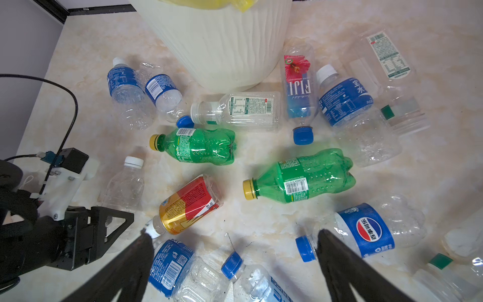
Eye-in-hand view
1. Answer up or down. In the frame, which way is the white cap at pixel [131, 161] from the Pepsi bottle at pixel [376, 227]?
up
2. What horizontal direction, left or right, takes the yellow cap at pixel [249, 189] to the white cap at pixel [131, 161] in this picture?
left
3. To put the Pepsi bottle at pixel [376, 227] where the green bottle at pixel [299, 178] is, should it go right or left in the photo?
left
